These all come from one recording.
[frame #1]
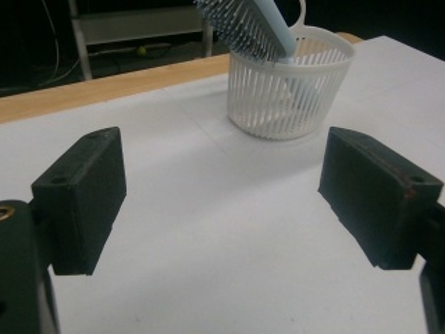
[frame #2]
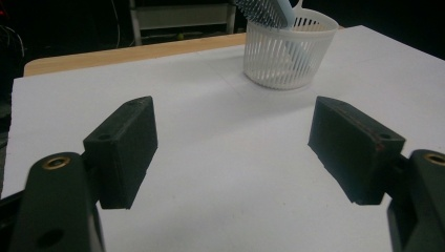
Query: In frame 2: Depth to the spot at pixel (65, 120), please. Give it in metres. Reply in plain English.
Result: About 0.268 meters.
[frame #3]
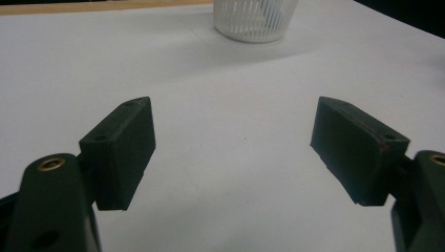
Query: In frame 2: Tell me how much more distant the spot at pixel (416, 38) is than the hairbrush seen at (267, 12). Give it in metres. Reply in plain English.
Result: Looks like 0.475 meters.
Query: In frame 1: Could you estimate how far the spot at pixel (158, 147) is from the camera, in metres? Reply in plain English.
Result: That's 0.325 meters.
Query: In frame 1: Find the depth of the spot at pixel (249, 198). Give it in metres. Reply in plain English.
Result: The camera is 0.285 meters from the spot at pixel (249, 198).
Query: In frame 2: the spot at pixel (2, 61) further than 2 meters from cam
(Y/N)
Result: N
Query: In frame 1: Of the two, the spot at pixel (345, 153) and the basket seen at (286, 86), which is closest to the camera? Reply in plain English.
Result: The spot at pixel (345, 153) is nearer the lens.
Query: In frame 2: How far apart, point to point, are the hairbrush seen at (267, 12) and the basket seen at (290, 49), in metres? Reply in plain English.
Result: 0.062 meters or so.
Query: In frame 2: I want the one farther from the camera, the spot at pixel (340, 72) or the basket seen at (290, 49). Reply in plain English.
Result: The spot at pixel (340, 72) is farther.
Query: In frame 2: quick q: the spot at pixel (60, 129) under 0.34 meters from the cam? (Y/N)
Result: Y
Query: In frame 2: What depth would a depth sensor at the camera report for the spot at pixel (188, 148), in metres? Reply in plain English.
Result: Approximately 0.256 meters.
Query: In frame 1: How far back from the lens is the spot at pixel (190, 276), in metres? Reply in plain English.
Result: It's roughly 0.222 meters from the lens.
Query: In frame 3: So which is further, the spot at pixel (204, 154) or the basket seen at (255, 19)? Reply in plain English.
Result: the basket seen at (255, 19)
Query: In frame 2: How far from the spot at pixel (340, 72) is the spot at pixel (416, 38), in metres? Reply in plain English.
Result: Close to 0.556 meters.
